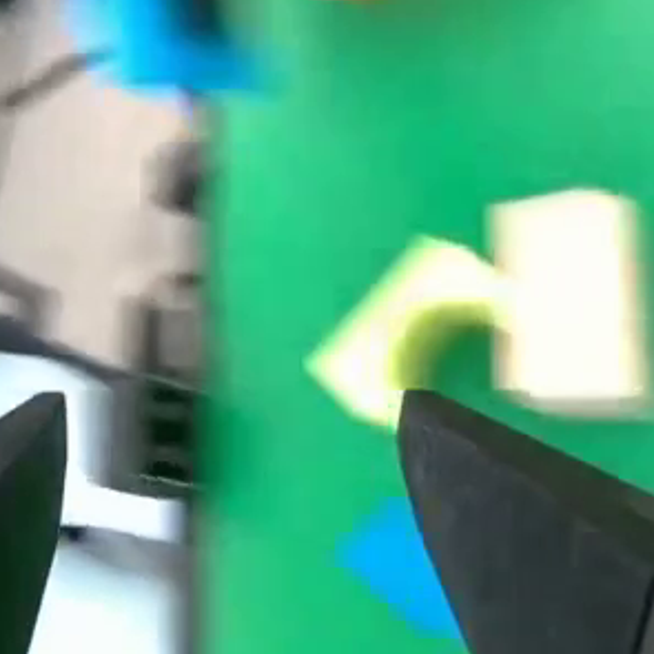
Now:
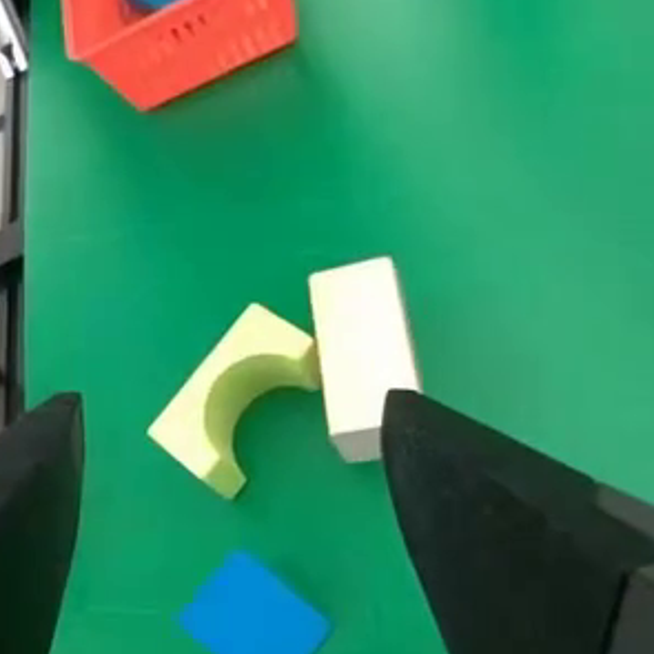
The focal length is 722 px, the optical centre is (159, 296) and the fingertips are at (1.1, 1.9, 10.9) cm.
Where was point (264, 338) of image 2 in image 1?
[452, 278]
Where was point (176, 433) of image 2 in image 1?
[353, 368]
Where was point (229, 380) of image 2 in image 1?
[410, 321]
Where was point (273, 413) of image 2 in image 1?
[482, 348]
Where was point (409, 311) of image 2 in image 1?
[636, 247]
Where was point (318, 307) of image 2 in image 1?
[517, 248]
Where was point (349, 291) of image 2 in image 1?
[553, 231]
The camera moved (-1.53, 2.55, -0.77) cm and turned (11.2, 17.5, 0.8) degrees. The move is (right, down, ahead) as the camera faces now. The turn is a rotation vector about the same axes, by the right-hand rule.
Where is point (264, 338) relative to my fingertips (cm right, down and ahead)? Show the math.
Same point in image 1: (452, 278)
Lens distortion: small
With the camera's turn undone = (452, 278) rotated by (-11.2, -17.5, -0.8) degrees = (219, 415)
Disparity in y = 415 - 338 = 77 px
Pixels from centre = 415 - 296 = 119 px
Depth = (focal length * move down - pixels from centre * move ahead) / disparity = (722 * 2.55 - 119 * (-0.77)) / 77 = (1841.1 - (-91.63)) / 77 = 1932.73 / 77 = 25.1 cm
Right of the camera = (x - centre x) * depth / focal length = (264 - 159) * 25.1 / 722 = 3.7 cm
Down from the camera = (y - centre y) * depth / focal length = (338 - 296) * 25.1 / 722 = 1.5 cm
Offset = (right, down, depth) - fingertips = (3.7, 1.5, 25.1) - (1.1, 1.9, 10.9) = (2.6, -0.4, 14.2) cm
Between the fingers? no
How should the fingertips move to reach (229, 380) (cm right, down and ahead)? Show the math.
Same point in image 1: (410, 321)
Lens distortion: small
With the camera's turn undone = (410, 321) rotated by (-11.2, -17.5, -0.8) degrees = (184, 459)
Disparity in y = 459 - 380 = 79 px
Pixels from centre = 459 - 296 = 163 px
Depth = (focal length * move down - pixels from centre * move ahead) / disparity = (722 * 2.55 - 163 * (-0.77)) / 79 = (1841.1 - (-125.51)) / 79 = 1966.61 / 79 = 24.9 cm
Right of the camera = (x - centre x) * depth / focal length = (229 - 159) * 24.9 / 722 = 2.4 cm
Down from the camera = (y - centre y) * depth / focal length = (380 - 296) * 24.9 / 722 = 2.9 cm
Offset = (right, down, depth) - fingertips = (2.4, 2.9, 24.9) - (1.1, 1.9, 10.9) = (1.3, 1.0, 14.0) cm
Between the fingers? no
